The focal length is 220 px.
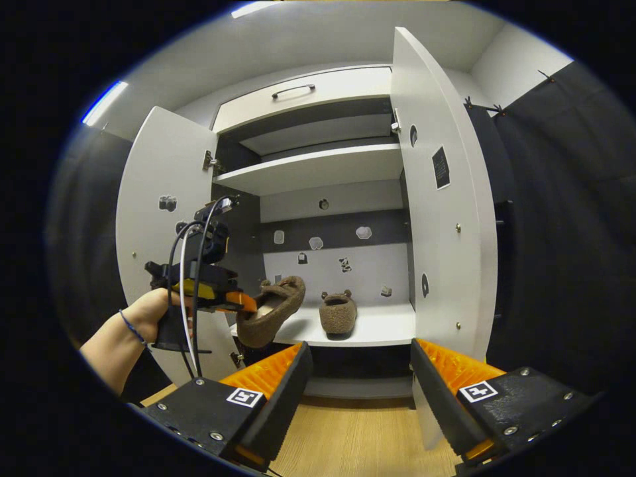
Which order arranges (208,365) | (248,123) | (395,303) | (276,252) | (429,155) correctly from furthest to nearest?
(276,252) → (395,303) → (248,123) → (208,365) → (429,155)

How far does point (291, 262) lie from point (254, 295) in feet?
0.607

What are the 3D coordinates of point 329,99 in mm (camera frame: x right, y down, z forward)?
(9, -381, 410)

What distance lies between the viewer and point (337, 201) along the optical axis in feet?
2.295

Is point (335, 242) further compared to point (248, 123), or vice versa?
point (335, 242)

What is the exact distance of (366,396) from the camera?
398 millimetres

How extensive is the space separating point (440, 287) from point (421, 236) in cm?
10.7

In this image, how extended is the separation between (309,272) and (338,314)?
0.308m

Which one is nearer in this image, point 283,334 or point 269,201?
point 283,334

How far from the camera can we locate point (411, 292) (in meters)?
0.573

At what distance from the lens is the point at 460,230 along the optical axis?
149 millimetres

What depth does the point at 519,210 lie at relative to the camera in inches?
23.99

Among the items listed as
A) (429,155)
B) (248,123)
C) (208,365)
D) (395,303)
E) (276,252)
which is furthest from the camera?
(276,252)

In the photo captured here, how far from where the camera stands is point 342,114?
0.476m

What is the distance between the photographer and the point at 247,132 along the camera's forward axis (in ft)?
1.721

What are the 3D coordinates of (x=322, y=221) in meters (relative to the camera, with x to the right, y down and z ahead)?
(0.014, -0.064, 0.714)

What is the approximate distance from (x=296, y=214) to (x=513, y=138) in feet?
3.669

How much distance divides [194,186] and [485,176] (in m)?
0.531

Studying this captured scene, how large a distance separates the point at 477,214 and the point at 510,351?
3.693ft

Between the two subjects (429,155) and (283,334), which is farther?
(283,334)

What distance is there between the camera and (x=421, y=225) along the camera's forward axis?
28.5cm

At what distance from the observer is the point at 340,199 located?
27.45 inches

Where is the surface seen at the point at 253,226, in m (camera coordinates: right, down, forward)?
(-0.228, -0.046, 0.723)
